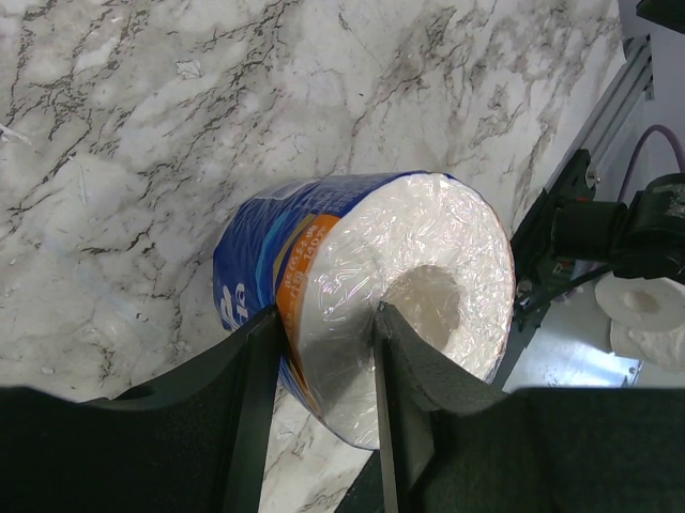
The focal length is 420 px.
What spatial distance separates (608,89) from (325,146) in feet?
1.465

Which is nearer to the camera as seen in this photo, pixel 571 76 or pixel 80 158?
pixel 80 158

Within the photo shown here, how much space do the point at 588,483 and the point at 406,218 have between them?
0.384 ft

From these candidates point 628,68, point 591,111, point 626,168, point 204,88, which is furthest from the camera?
point 626,168

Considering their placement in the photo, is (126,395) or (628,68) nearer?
(126,395)

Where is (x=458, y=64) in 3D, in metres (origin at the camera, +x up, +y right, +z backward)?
(0.148, 0.084, -0.313)

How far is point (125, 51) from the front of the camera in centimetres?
17.2

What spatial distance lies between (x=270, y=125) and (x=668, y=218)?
33.3 cm

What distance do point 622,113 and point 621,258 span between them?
0.911ft

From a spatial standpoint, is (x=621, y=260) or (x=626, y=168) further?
(x=626, y=168)

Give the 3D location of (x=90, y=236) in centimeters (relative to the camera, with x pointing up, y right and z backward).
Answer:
(1.1, -10.7, -17.4)

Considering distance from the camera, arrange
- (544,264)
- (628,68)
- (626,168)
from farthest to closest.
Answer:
(626,168), (628,68), (544,264)

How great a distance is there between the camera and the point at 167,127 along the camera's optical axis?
0.187m

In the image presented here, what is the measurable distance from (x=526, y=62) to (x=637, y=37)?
296mm

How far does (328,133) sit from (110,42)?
0.115 meters

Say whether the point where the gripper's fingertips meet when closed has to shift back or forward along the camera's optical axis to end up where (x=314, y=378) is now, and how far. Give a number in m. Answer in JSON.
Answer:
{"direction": "back", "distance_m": 0.021}

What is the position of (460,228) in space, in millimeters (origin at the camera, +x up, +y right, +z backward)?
(13, 43, -158)

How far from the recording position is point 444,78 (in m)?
0.304

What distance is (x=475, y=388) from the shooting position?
7.5cm

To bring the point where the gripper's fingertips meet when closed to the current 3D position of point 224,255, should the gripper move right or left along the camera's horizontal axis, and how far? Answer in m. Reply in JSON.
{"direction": "left", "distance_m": 0.050}

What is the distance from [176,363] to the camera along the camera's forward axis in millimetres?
207

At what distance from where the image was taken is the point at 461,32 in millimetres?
310

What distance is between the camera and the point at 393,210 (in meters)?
0.139

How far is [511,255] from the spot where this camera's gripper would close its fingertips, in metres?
0.084

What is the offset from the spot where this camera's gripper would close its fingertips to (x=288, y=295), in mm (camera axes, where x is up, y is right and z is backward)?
(8, -11, 20)

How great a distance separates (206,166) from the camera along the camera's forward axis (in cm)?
20.1

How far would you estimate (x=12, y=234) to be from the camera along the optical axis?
0.515 feet
